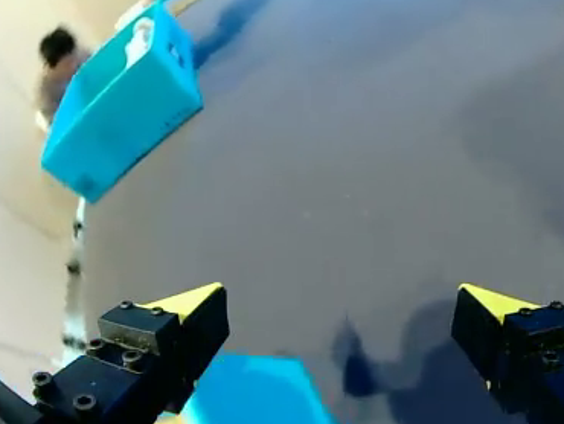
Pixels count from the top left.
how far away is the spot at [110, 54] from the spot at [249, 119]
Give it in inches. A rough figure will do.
21 in.

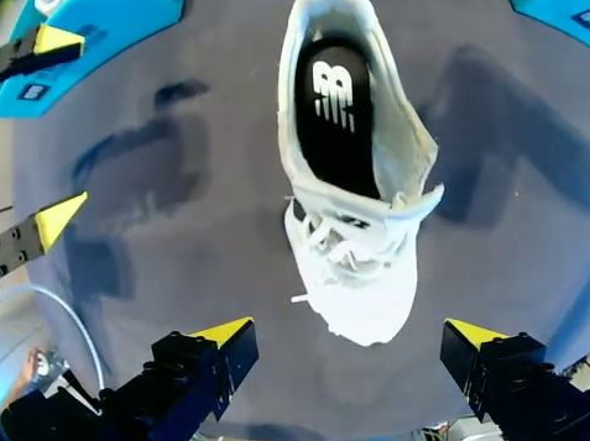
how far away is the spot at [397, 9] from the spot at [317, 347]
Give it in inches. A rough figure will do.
15 in.

